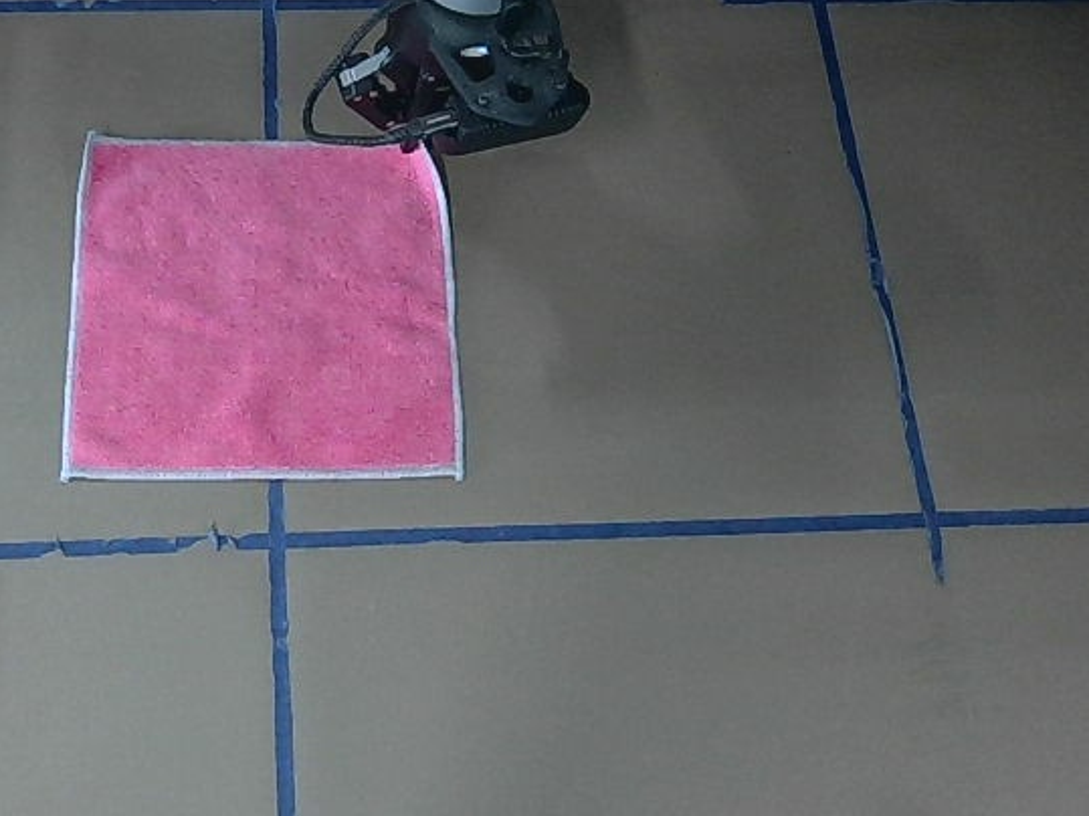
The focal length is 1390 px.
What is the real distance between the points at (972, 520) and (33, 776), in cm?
58.0
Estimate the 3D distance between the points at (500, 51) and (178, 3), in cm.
32.8
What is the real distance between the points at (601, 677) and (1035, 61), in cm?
56.8
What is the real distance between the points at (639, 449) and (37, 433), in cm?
37.2
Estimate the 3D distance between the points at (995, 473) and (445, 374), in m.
0.351
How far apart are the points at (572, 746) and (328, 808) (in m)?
0.142
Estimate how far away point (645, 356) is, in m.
0.893
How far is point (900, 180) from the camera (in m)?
0.963
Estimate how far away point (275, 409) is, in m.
0.862
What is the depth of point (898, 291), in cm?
92.4
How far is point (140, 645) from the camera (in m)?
0.807
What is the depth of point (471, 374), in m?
0.880
